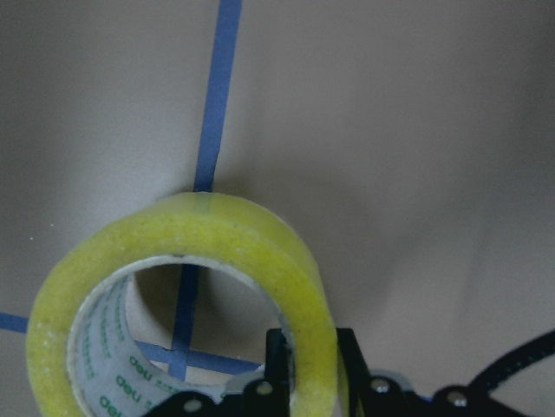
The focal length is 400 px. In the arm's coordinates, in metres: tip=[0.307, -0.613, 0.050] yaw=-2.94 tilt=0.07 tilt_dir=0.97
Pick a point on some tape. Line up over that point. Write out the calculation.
Tape: pixel (88, 367)
Spot straight below the gripper: (309, 355)
Gap right in the image ≈ -0.082 m
Gap up in the image ≈ 0.003 m
Image right, in the arm's axes = (cos(yaw), sin(yaw)) = (cos(-2.94), sin(-2.94)) = (-0.980, -0.200)
Image up, in the arm's axes = (-sin(yaw), cos(yaw)) = (0.200, -0.980)
Move = gap right · image right + gap up · image up = -0.082 · (-0.980, -0.200) + 0.003 · (0.200, -0.980) = (0.081, 0.013) m
Goal = tip + move = (0.307, -0.613) + (0.081, 0.013) = (0.388, -0.600) m
Length of the move = √(0.081² + 0.013²) = 0.082 m
Lined up to begin with (within 0.02 m)? 0.082 ≥ 0.02, so no
